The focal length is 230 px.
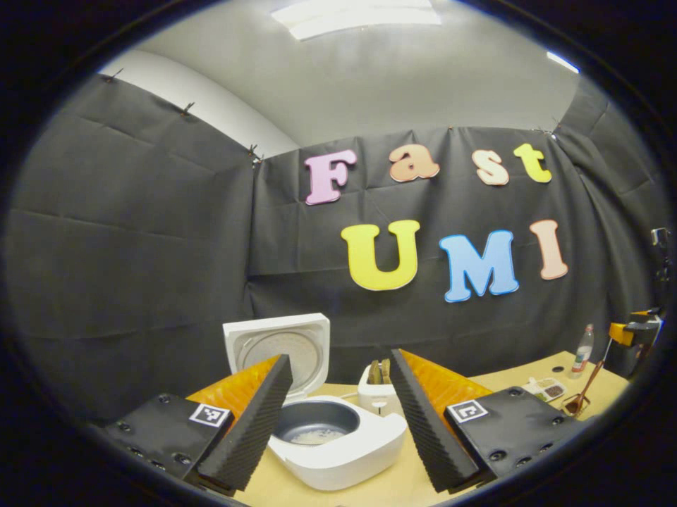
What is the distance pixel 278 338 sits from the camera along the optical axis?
47.2 cm

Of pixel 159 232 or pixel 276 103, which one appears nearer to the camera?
pixel 159 232

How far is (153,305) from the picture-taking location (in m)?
0.626

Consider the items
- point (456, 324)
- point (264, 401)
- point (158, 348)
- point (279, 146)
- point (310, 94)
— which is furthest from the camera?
point (279, 146)

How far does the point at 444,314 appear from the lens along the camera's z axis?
0.873 metres

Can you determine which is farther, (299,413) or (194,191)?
(194,191)

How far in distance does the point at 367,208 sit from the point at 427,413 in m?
1.072

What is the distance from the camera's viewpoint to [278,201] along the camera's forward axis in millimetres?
1283

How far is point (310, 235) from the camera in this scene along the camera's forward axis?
1.147 metres

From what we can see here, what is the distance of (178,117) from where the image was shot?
747 millimetres

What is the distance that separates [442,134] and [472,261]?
83.5cm

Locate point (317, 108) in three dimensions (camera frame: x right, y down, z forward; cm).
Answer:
(-25.7, -210.4, 231.6)

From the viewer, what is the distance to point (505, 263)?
0.819 meters

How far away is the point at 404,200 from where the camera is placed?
3.369 feet

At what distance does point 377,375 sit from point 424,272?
53.6cm

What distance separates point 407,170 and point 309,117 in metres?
2.281

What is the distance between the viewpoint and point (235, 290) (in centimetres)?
109.0

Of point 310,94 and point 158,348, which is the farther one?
point 310,94

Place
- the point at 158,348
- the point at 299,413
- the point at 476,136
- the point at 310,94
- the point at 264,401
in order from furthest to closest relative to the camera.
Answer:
the point at 310,94
the point at 476,136
the point at 158,348
the point at 299,413
the point at 264,401

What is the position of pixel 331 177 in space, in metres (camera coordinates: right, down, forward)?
(-0.037, -0.484, 1.202)

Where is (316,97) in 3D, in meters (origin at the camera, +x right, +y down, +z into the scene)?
(-0.259, -2.142, 2.094)

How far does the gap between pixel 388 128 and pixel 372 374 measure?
10.299 feet

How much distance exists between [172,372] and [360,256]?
3.349 ft
